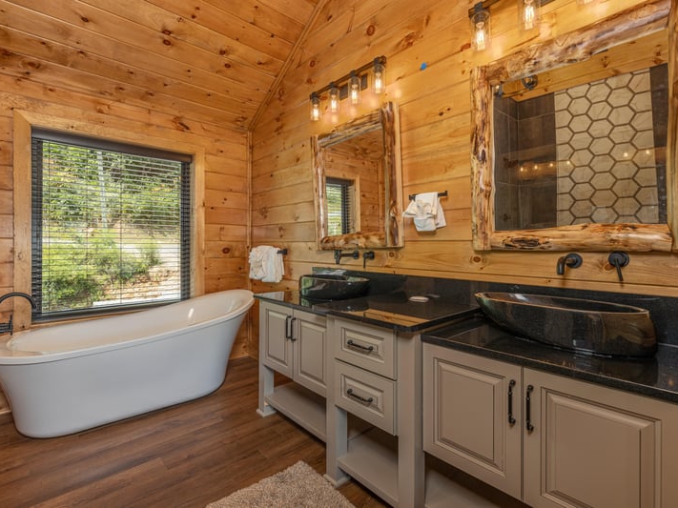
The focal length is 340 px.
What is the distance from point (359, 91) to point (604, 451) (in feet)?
7.43

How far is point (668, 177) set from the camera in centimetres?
120

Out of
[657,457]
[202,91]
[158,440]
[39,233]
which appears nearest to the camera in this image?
[657,457]

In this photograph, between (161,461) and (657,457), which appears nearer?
(657,457)

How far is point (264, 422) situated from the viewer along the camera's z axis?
219 centimetres

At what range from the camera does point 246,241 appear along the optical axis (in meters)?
3.49

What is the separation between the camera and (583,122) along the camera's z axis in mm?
1399

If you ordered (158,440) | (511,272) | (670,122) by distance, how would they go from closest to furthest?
1. (670,122)
2. (511,272)
3. (158,440)

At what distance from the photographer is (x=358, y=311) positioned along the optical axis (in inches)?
62.5

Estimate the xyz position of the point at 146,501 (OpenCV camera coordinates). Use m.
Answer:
(-0.87, 1.12, 1.51)

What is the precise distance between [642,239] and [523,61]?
0.91 meters

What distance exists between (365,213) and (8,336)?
7.93 ft

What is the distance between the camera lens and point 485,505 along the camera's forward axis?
1.40 metres

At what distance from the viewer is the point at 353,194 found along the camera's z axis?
2372 millimetres

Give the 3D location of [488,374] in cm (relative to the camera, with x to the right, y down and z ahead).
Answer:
(50, 41, 115)

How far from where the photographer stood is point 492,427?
3.74 feet

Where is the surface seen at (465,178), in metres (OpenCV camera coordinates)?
(0.65, -0.39, 1.77)

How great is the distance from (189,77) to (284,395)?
2607 millimetres

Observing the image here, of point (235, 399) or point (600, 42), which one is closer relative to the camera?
point (600, 42)

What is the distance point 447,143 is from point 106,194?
8.75 feet

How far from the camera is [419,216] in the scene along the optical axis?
189cm

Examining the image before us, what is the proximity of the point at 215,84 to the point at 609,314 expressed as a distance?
310 cm

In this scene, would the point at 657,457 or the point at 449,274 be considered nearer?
the point at 657,457
